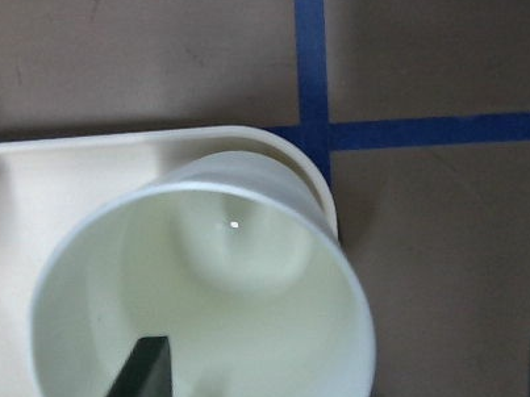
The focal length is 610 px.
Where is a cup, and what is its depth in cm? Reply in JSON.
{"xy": [220, 259], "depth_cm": 21.8}
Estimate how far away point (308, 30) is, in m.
0.204
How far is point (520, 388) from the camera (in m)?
0.229
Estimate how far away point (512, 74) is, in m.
0.207
